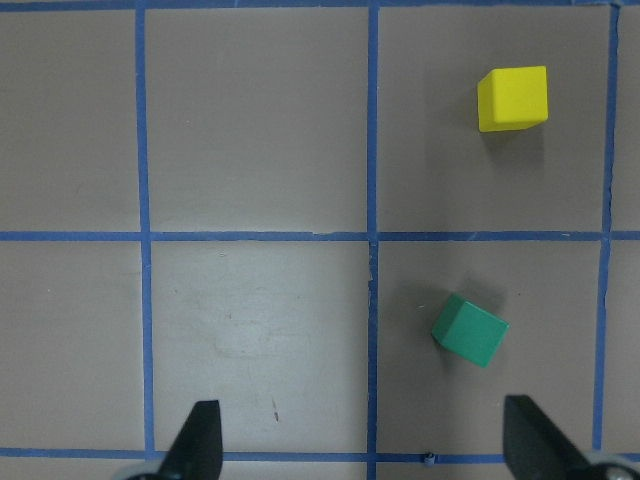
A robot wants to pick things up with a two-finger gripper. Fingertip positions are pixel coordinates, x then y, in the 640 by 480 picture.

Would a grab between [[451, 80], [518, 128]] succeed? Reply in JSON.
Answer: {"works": false, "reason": "finger_hits_object"}

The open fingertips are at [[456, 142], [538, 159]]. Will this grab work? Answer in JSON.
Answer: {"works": false, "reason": "misses"}

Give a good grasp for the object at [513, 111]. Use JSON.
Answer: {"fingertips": [[504, 58], [507, 148]]}

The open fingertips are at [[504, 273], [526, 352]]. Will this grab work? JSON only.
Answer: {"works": false, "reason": "misses"}

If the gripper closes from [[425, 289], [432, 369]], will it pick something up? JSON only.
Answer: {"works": false, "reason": "slips"}

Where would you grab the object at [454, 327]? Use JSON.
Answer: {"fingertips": [[450, 361], [479, 292]]}

